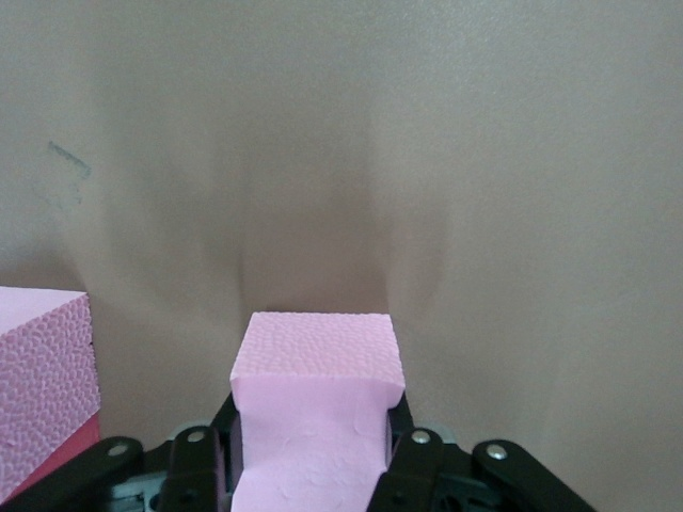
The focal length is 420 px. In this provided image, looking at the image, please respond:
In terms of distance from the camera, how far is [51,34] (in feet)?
0.525

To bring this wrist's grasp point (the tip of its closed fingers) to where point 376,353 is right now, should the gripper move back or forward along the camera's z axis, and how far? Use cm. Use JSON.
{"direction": "back", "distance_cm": 1.8}

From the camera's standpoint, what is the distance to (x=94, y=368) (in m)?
0.194

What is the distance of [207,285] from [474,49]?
0.146m

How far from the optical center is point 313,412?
0.134 m

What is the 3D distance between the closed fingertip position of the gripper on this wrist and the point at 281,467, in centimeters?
3.0

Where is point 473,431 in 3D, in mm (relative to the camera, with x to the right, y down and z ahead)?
(61, 82, 197)

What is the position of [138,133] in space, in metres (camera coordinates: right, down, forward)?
(-0.085, -0.052, 0.168)

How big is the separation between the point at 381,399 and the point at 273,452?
0.040 meters

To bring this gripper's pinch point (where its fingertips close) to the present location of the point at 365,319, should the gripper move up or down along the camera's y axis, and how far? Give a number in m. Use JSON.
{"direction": "up", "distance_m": 0.037}

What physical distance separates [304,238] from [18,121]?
12.7 centimetres

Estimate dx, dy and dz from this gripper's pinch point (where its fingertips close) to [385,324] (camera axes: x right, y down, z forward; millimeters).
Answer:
(27, -36, 8)

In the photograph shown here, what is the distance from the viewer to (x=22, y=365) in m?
0.152

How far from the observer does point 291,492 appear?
0.457 feet

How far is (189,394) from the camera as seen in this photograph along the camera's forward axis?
0.645ft

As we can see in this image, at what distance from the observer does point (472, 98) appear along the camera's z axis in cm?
16.1

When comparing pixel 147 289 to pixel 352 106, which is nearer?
pixel 352 106

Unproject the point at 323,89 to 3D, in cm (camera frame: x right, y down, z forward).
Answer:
(-0.8, -6.7, 16.2)

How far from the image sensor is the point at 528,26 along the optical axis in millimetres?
155

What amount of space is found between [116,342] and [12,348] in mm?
47

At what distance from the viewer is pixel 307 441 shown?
136 millimetres

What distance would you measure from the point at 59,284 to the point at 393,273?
0.150 metres

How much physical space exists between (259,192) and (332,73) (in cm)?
5.6

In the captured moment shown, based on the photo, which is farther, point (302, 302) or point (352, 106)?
point (302, 302)
